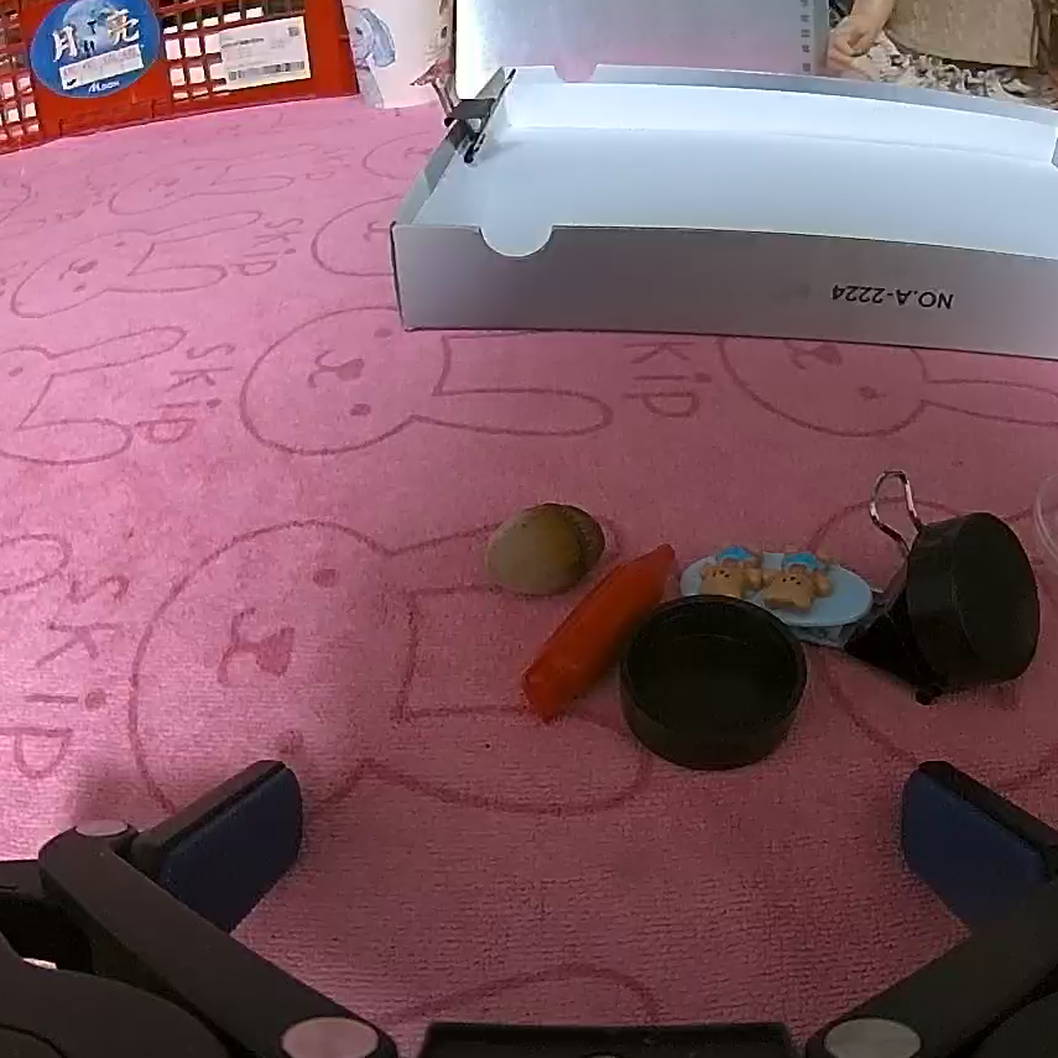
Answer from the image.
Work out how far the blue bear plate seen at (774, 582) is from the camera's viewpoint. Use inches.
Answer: approx. 7.2 in
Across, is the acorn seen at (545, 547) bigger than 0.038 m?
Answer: no
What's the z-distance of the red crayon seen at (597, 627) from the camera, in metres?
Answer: approx. 0.175 m
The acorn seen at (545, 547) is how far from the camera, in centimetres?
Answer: approx. 18.8 cm
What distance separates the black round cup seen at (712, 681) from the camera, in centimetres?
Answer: approx. 17.0 cm
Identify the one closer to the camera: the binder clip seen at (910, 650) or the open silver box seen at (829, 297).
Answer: the binder clip
